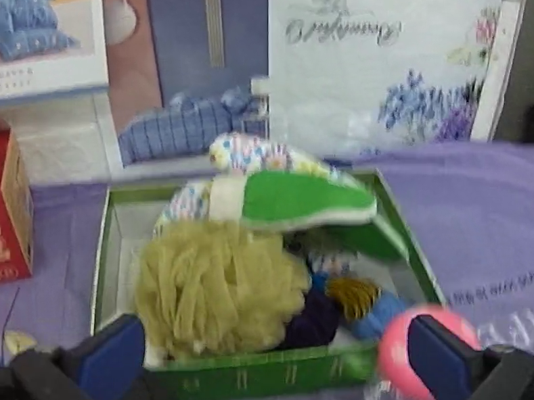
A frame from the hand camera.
- To help someone find the green-and-white slipper, should I tell them to look right of the yellow-green bath pouf in the image?
= yes
- If someone pokes the left side of the yellow-green bath pouf from the camera's perspective, does it slide farther or closer with respect to the green-and-white slipper?
= closer
